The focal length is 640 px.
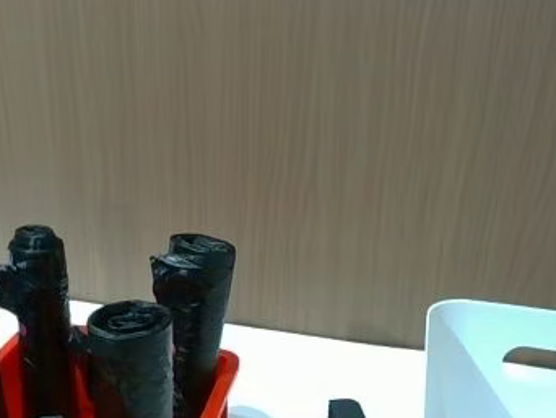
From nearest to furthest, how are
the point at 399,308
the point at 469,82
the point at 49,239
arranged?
1. the point at 49,239
2. the point at 469,82
3. the point at 399,308

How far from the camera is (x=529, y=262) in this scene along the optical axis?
1.906 ft

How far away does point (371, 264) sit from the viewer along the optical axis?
0.606 metres

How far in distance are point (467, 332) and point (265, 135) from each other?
0.236 metres

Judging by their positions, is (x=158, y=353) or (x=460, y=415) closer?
(x=158, y=353)

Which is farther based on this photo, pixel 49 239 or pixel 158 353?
pixel 49 239

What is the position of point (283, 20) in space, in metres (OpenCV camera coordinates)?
(0.003, -0.157, 0.545)

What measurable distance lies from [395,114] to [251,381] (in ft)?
0.856

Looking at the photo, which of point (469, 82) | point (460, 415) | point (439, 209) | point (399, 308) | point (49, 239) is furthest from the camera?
point (399, 308)

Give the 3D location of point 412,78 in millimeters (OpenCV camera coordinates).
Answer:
(107, -105, 544)

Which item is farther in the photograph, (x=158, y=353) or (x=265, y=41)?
(x=265, y=41)

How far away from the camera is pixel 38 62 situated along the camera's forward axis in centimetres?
59.1

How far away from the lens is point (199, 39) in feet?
1.841

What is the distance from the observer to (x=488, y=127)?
0.547 metres

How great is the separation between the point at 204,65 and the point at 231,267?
0.723 feet

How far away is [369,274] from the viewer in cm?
61.1

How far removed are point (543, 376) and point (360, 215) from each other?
0.646 ft

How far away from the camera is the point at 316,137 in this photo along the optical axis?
575mm

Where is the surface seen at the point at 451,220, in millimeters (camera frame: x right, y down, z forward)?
(147, 10, 580)

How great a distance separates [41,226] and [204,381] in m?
0.161

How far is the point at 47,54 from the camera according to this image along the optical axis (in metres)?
0.587

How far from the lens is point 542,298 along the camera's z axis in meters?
0.590

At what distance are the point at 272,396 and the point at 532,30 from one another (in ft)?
1.160
